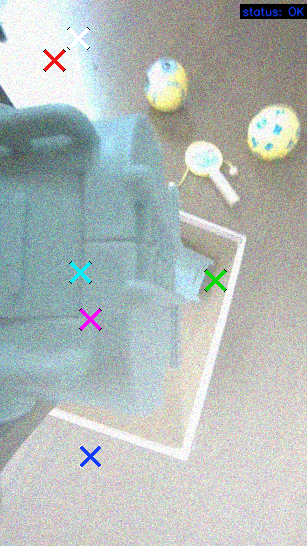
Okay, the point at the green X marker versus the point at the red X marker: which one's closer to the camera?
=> the point at the green X marker
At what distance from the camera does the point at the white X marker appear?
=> around 16.2 inches
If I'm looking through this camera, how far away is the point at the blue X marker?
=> around 11.0 inches
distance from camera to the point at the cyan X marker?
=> around 2.2 inches
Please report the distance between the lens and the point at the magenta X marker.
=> around 2.1 inches
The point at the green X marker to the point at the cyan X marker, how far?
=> around 9.7 inches
